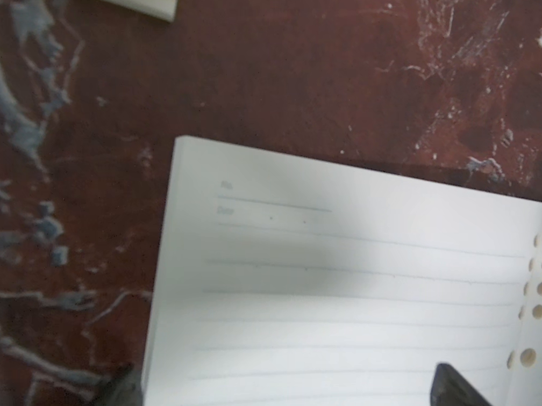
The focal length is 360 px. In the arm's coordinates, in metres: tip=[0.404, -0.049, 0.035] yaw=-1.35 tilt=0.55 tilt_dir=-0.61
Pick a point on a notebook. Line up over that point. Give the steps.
Notebook: pixel (329, 300)
Going straight down, the gripper lands at: (263, 346)
Error right in the image ≈ 0.023 m
Error up in the image ≈ 0.010 m
Image right, in the arm's axes = (cos(yaw), sin(yaw)) = (cos(-1.35), sin(-1.35)) = (0.219, -0.976)
Image up, in the arm's axes = (-sin(yaw), cos(yaw)) = (0.976, 0.219)
Move = error right × image right + error up × image up = 0.023 × (0.219, -0.976) + 0.010 × (0.976, 0.219) = (0.015, -0.020) m
New position = tip + move = (0.404, -0.049) + (0.015, -0.020) = (0.419, -0.069) m
Length of the move = √(0.015² + (-0.020)²) = 0.025 m
Lined up already (within 0.02 m)? 0.025 ≥ 0.02, so no
